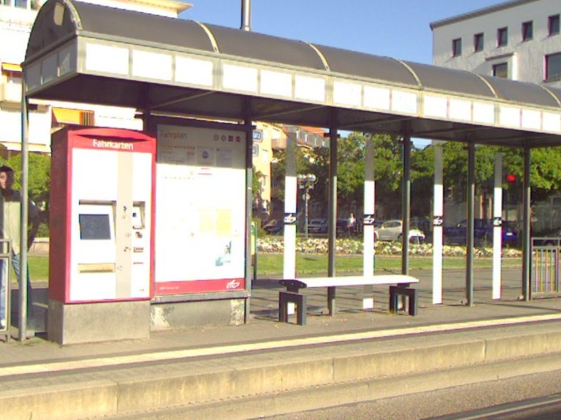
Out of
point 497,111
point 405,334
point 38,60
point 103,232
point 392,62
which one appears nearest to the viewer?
point 38,60

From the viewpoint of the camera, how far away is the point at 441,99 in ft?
26.4

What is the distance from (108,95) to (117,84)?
0.14m

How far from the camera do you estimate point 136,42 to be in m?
5.70

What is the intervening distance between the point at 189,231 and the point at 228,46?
2.12 metres

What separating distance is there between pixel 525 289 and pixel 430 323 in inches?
156

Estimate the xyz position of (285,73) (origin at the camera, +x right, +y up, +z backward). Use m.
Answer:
(0.03, 1.23, -6.63)

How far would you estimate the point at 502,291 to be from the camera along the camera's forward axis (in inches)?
466

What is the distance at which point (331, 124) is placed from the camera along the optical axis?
28.8 ft

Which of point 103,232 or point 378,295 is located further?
point 378,295

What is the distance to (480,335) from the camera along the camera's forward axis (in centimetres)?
722

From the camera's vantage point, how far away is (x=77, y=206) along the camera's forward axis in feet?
20.8

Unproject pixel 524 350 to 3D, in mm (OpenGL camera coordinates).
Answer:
(2453, -1385, -7594)

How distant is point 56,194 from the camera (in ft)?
20.3

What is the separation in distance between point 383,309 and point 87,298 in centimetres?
406

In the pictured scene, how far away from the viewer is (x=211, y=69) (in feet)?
20.0

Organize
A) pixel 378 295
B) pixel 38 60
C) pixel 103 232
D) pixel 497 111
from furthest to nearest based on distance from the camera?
1. pixel 378 295
2. pixel 497 111
3. pixel 103 232
4. pixel 38 60

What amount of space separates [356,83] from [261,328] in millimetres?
2585

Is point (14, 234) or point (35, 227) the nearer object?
point (14, 234)

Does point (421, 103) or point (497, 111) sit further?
point (497, 111)

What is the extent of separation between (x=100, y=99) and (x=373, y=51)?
300 cm

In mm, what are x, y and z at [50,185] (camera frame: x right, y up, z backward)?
(-2163, 220, -6378)

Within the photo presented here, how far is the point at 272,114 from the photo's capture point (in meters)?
8.18
